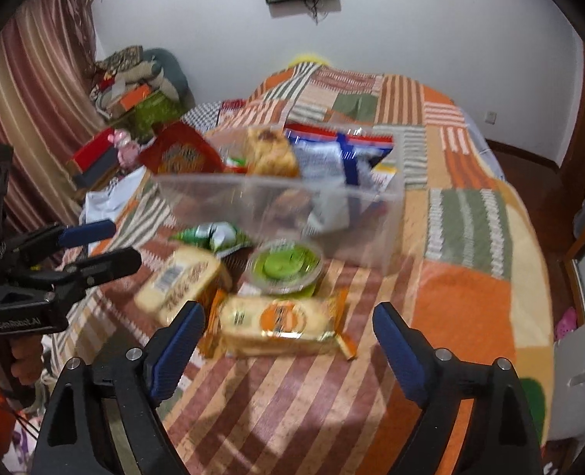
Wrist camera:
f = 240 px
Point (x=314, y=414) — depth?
11.6cm

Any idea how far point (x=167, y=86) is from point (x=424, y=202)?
174.2cm

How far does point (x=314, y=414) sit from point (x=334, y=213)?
13.6cm

